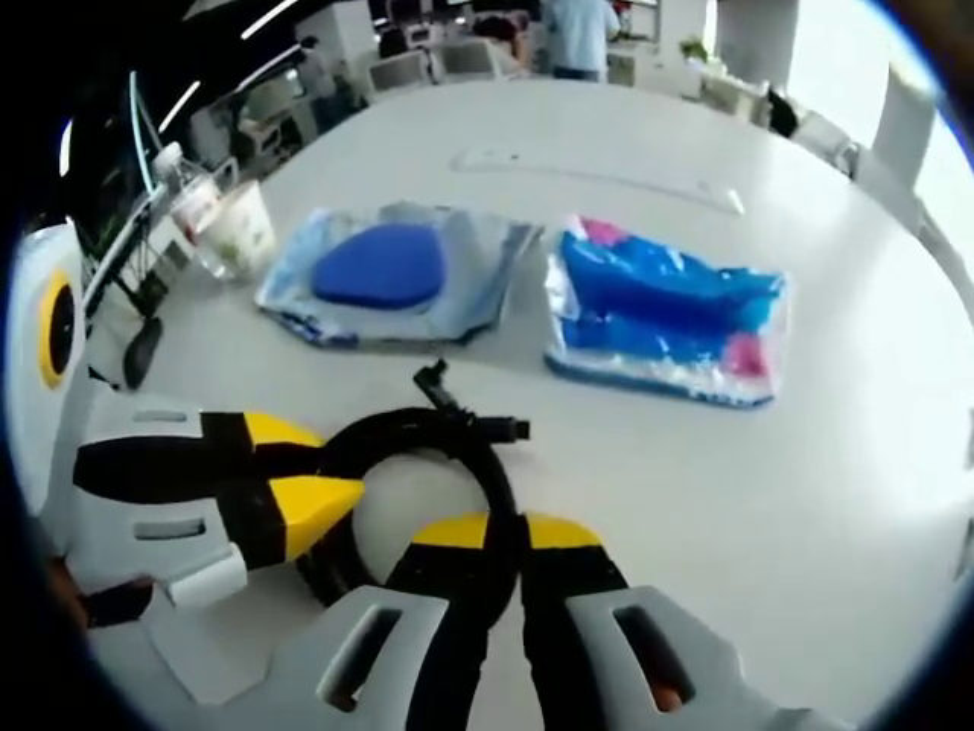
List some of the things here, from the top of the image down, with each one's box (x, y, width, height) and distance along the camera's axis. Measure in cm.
1. blue wet wipes pack: [256, 203, 281, 144], 19.1 cm
2. blue wet wipes pack: [546, 216, 241, 192], 15.5 cm

